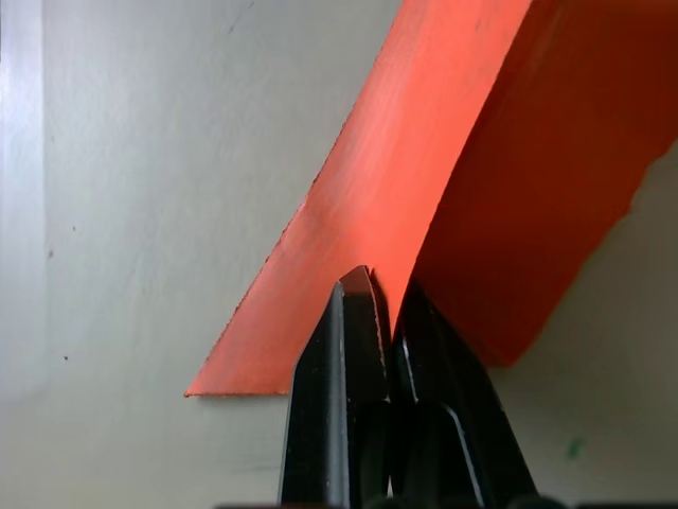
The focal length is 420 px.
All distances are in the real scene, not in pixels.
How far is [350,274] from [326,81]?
0.063 m

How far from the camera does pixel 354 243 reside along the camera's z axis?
0.104 m

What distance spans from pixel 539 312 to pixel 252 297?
78 mm

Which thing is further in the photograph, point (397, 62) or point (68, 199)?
point (68, 199)

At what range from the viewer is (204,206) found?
0.137 meters

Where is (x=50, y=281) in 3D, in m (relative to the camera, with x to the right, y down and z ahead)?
(-0.123, 0.012, 0.175)

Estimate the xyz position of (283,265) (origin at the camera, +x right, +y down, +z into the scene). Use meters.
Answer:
(-0.016, 0.004, 0.119)

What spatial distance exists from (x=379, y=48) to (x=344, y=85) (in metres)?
0.013

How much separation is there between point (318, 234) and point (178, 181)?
0.062 meters

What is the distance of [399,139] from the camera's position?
0.334ft

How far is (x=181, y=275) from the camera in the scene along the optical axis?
13.9cm

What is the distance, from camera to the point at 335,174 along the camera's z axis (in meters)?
0.117

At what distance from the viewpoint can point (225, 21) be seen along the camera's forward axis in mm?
142

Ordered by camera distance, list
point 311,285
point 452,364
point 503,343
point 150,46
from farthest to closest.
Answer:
point 150,46 > point 311,285 > point 503,343 > point 452,364

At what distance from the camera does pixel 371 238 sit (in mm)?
101

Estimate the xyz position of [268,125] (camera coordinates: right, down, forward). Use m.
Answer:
(-0.022, -0.039, 0.127)

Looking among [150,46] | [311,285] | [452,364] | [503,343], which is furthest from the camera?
[150,46]

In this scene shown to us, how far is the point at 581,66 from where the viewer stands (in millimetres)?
83

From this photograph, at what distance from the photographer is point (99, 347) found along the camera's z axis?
6.10 inches

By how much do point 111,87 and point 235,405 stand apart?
0.146m

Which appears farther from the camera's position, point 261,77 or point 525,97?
point 261,77

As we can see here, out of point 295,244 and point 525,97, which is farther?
point 295,244

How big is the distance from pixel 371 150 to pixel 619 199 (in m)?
0.058
